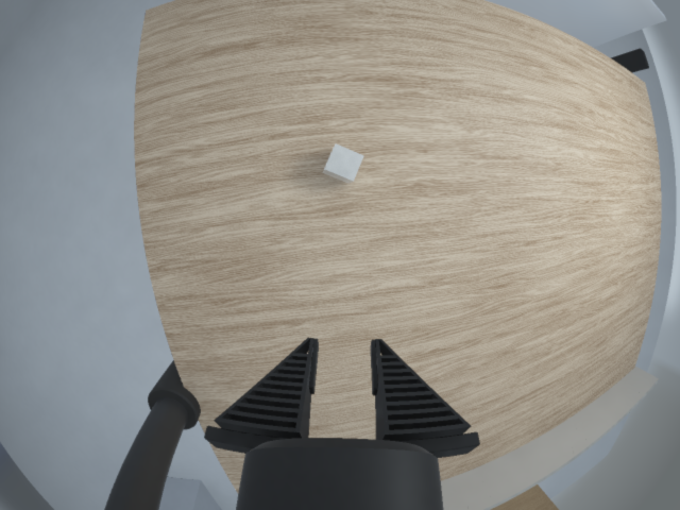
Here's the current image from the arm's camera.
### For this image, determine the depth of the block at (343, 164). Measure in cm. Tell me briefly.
The depth is 31.3 centimeters.

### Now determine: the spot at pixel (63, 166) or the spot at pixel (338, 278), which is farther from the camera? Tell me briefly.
I'd go with the spot at pixel (63, 166).

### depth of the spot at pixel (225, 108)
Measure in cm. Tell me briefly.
Somewhere near 31.3 centimeters.

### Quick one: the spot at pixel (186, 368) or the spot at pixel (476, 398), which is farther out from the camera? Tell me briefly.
That would be the spot at pixel (476, 398).

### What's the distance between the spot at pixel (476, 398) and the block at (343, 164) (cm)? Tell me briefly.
I'd say 46.9 centimeters.

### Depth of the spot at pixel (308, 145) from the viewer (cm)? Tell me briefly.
33.6 centimeters from the camera.

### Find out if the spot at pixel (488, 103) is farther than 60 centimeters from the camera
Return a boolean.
False

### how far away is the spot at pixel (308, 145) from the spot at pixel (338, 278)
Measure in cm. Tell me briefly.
That's roughly 17.5 centimeters.

